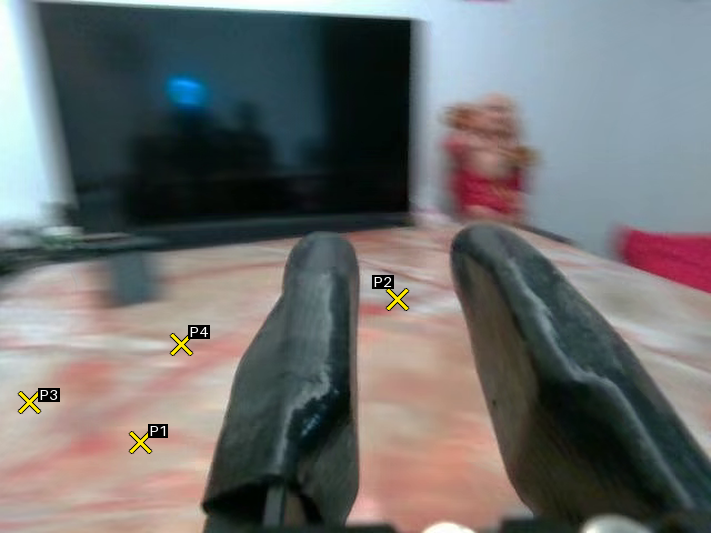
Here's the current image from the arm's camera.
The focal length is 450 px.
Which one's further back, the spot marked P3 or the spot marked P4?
spot marked P4
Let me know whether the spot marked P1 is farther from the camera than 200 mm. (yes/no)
yes
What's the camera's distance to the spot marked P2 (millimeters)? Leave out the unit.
577
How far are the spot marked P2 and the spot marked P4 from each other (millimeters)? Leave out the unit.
263
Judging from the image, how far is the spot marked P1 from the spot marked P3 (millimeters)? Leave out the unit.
130
